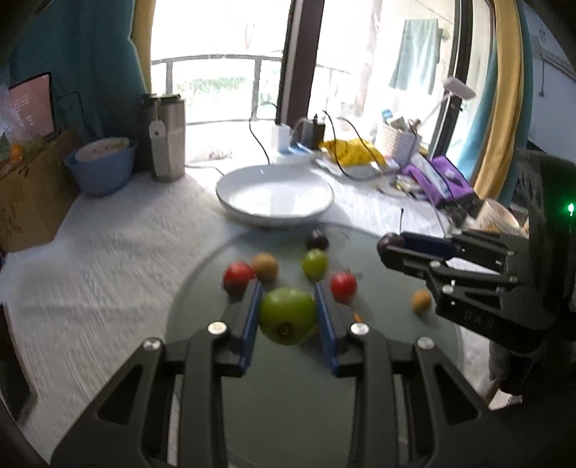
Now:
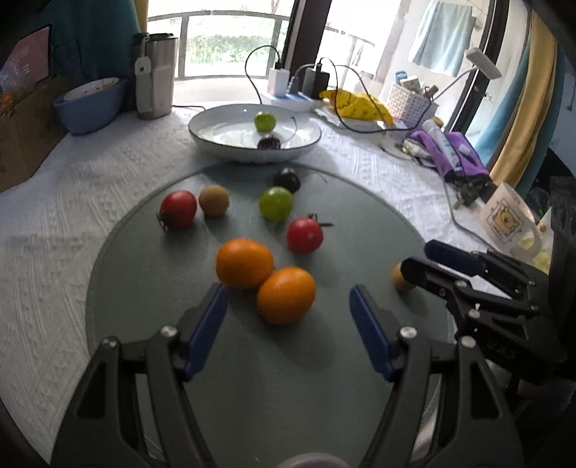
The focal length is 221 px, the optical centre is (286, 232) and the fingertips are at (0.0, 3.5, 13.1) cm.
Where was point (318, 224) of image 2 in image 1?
[351, 275]
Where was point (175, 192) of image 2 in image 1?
[232, 264]
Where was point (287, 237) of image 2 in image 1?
[330, 291]
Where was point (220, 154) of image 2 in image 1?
[253, 222]
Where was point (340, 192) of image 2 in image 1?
[359, 243]
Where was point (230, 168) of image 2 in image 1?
[263, 233]
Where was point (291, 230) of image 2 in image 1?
[335, 286]
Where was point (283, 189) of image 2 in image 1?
[318, 251]
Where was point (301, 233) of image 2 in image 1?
[343, 287]
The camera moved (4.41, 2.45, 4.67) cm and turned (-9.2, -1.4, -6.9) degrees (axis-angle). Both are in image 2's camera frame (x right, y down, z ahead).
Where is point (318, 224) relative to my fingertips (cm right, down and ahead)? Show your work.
Same point in image 1: (351, 275)
Lens distortion: too large to triangulate
Depth: about 16.5 cm
Right of the camera = (x - centre x) * depth / focal length = (318 - 286) * 16.5 / 221 = 2.4 cm
Down from the camera = (y - centre y) * depth / focal length = (224 - 232) * 16.5 / 221 = -0.6 cm
From the fingertips = (right, down, depth) - fingertips = (2.4, -0.6, 16.5) - (0.0, 3.5, 13.1) = (2.4, -4.1, 3.4) cm
Between the fingers? no
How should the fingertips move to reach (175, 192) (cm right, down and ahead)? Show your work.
Same point in image 1: (232, 264)
Lens distortion: too large to triangulate
Depth: about 15.7 cm
Right of the camera: about -8.8 cm
Down from the camera: about -3.1 cm
From the fingertips = (right, down, depth) - fingertips = (-8.8, -3.1, 15.7) - (0.0, 3.5, 13.1) = (-8.8, -6.6, 2.6) cm
Between the fingers? no
